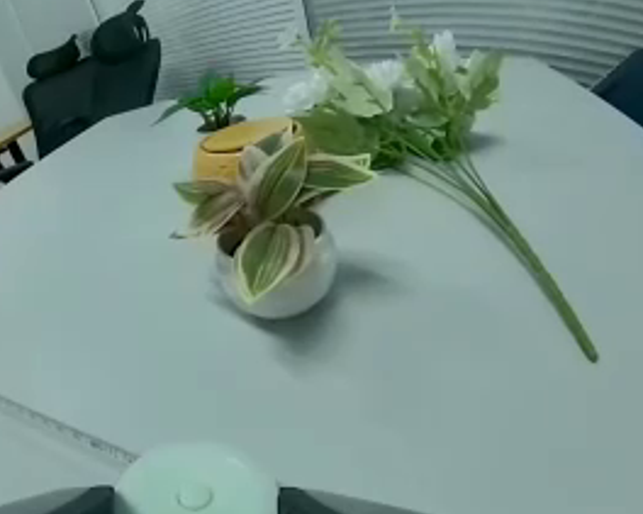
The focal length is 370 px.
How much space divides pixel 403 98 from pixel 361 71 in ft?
0.144

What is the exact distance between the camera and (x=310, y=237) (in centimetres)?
16.0

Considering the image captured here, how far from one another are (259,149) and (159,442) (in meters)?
0.145

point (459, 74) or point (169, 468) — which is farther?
point (459, 74)

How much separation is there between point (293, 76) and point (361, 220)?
23.99 inches

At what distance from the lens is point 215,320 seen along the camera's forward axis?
0.653 feet

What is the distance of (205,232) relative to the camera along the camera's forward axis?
0.160 meters

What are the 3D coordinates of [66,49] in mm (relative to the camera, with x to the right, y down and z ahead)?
(-1192, -1124, 1477)

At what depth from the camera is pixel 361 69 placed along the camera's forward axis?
12.71 inches

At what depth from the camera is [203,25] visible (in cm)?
115.0

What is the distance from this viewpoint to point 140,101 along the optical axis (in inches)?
39.15

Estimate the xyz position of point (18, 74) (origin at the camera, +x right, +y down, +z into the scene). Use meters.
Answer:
(-2.390, -1.689, 2.294)

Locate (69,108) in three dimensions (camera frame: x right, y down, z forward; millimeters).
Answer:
(-1139, -766, 1445)

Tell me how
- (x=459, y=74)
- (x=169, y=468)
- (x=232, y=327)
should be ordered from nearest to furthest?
(x=169, y=468)
(x=232, y=327)
(x=459, y=74)

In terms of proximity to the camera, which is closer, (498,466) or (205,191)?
(498,466)

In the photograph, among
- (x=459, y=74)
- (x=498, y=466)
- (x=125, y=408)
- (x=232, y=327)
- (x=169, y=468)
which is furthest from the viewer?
(x=459, y=74)

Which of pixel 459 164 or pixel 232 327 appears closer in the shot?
pixel 232 327

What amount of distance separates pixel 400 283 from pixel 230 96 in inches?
10.32

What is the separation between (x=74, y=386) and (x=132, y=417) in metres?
0.049

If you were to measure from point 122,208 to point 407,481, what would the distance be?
35.1 centimetres

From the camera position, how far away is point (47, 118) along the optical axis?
1.467 m

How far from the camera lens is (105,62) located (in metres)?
1.114

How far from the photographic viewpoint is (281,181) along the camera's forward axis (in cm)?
16.3
